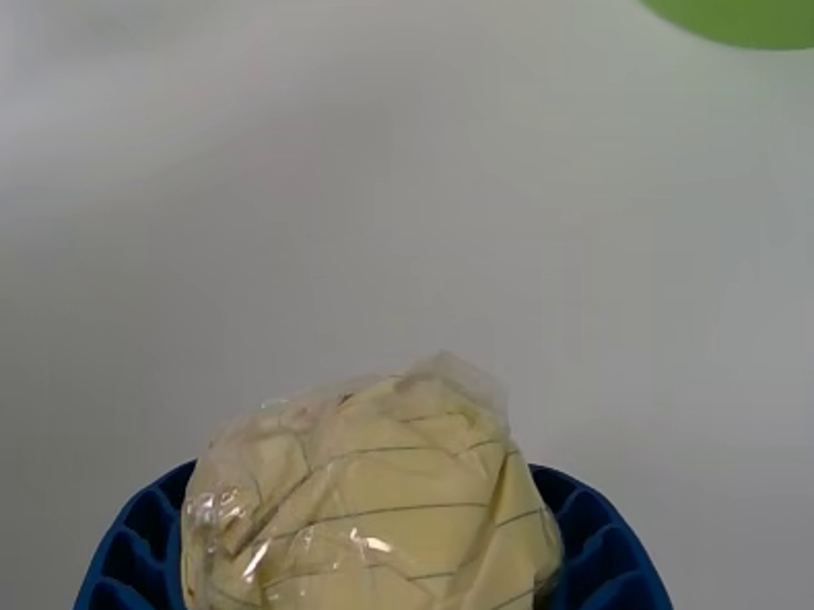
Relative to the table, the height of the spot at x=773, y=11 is 3 centimetres.
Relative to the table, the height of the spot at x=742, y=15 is 2 centimetres.
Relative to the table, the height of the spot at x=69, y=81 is 0 centimetres.
